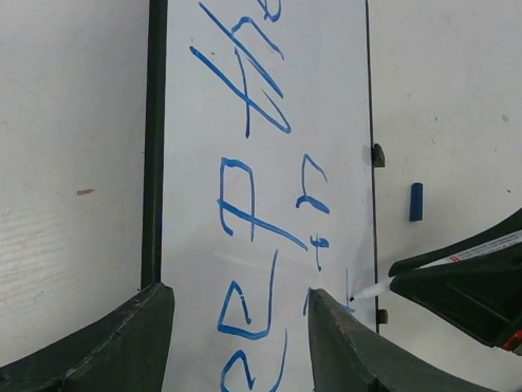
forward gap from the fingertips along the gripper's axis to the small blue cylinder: 0.253m
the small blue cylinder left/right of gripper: right
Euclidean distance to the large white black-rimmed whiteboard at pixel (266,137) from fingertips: 0.117m
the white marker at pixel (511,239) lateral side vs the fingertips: right
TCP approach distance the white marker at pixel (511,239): 0.113m
